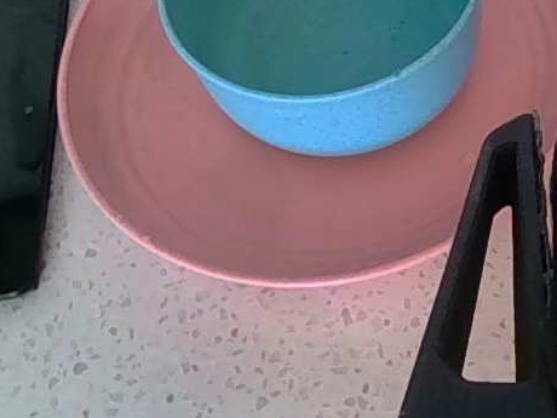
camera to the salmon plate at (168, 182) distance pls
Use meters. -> 0.250
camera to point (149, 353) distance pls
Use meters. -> 0.249
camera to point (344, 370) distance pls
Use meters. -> 0.232
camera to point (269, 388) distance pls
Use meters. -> 0.235
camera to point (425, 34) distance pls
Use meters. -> 0.257
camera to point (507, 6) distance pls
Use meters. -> 0.264
